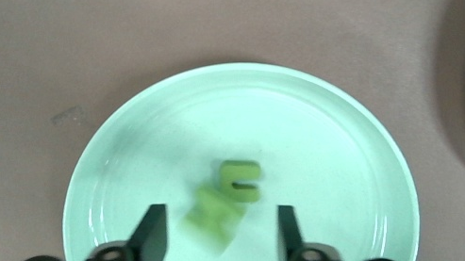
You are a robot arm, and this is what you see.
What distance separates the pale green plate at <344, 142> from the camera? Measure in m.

0.205m

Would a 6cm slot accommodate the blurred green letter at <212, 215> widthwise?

Yep

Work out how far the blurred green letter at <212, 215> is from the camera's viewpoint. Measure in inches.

8.3in

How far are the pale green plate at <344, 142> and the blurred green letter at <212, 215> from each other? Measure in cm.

8.6cm

